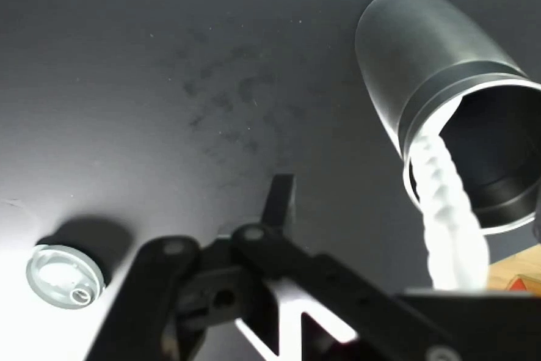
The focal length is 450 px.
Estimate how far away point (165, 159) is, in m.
0.471
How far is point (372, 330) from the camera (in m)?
0.076
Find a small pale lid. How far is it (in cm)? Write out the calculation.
Location: (66, 282)
Opposite edges: (27, 262), (101, 292)
Apparent size = √((101 - 27)² + (292 - 262)²) = 80 px
Physical size ≈ 8.9 cm
Distance = focal length × physical size / apparent size = 450 × 8.9 / 80 = 50.1 cm
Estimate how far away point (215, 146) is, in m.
0.466
